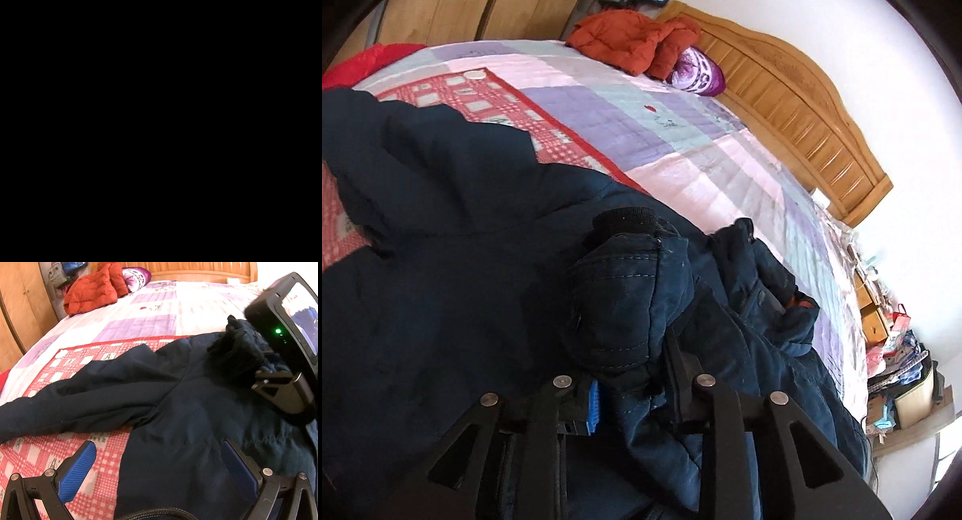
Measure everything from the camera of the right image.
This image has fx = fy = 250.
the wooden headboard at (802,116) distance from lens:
42.1 inches
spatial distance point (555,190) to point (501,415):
7.5 inches
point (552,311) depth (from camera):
5.9 inches
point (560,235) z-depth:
7.2 inches
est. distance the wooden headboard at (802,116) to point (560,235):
67.1 inches
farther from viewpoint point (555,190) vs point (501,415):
point (555,190)
